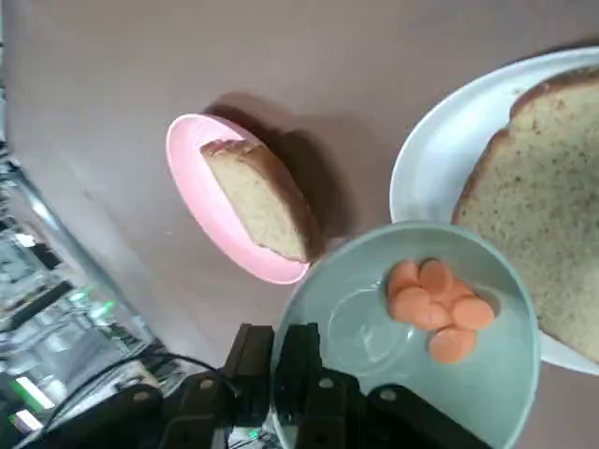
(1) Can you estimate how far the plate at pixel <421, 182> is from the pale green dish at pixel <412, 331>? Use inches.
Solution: 3.6 in
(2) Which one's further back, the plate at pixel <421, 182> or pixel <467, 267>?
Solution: the plate at pixel <421, 182>
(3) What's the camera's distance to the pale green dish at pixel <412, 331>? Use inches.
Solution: 7.1 in
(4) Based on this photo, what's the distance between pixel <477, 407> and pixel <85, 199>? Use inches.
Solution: 40.1 in
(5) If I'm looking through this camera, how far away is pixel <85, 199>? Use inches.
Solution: 36.8 in
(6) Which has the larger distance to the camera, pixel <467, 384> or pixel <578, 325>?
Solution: pixel <578, 325>
